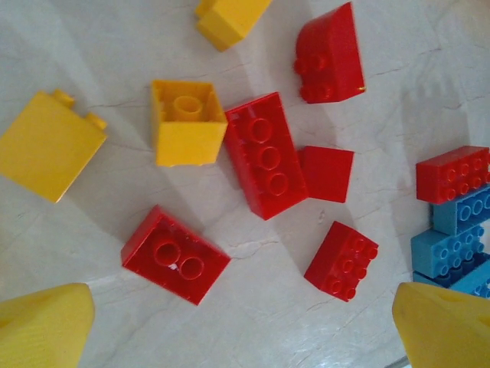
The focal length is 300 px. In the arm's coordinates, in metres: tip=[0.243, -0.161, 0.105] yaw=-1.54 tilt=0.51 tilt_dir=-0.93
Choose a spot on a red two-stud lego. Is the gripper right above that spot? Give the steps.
Red two-stud lego: at (162, 252)
Going straight down, the gripper lands at: (185, 233)
Gap right in the picture ≈ -0.012 m
Gap up in the picture ≈ -0.010 m
Picture right, in the arm's axes = (cos(yaw), sin(yaw)) = (cos(-1.54), sin(-1.54)) = (0.031, -1.000)
Picture up, in the arm's axes = (-sin(yaw), cos(yaw)) = (1.000, 0.031)
Move = gap right × picture right + gap up × picture up = -0.012 × (0.031, -1.000) + (-0.010) × (1.000, 0.031) = (-0.010, 0.012) m
New position = tip + move = (0.243, -0.161) + (-0.010, 0.012) = (0.233, -0.149) m
Length of the move = √((-0.010)² + 0.012²) = 0.016 m
Lined up (within 0.02 m)? 0.016 < 0.02, so yes
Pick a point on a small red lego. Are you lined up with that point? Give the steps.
Small red lego: at (327, 64)
Going straight down, the gripper lands at: (185, 233)
Gap right in the picture ≈ 0.078 m
Gap up in the picture ≈ 0.086 m
Picture right, in the arm's axes = (cos(yaw), sin(yaw)) = (cos(-1.54), sin(-1.54)) = (0.031, -1.000)
Picture up, in the arm's axes = (-sin(yaw), cos(yaw)) = (1.000, 0.031)
Move = gap right × picture right + gap up × picture up = 0.078 × (0.031, -1.000) + 0.086 × (1.000, 0.031) = (0.088, -0.075) m
New position = tip + move = (0.243, -0.161) + (0.088, -0.075) = (0.331, -0.236) m
Length of the move = √(0.088² + (-0.075)²) = 0.116 m
Lined up (within 0.02 m)? 0.116 ≥ 0.02, so no
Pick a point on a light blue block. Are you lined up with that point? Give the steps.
Light blue block: at (438, 252)
Going straight down, the gripper lands at: (185, 233)
Gap right in the picture ≈ 0.205 m
Gap up in the picture ≈ -0.047 m
Picture right, in the arm's axes = (cos(yaw), sin(yaw)) = (cos(-1.54), sin(-1.54)) = (0.031, -1.000)
Picture up, in the arm's axes = (-sin(yaw), cos(yaw)) = (1.000, 0.031)
Move = gap right × picture right + gap up × picture up = 0.205 × (0.031, -1.000) + (-0.047) × (1.000, 0.031) = (-0.041, -0.206) m
New position = tip + move = (0.243, -0.161) + (-0.041, -0.206) = (0.202, -0.367) m
Length of the move = √((-0.041)² + (-0.206)²) = 0.210 m
Lined up (within 0.02 m)? 0.210 ≥ 0.02, so no
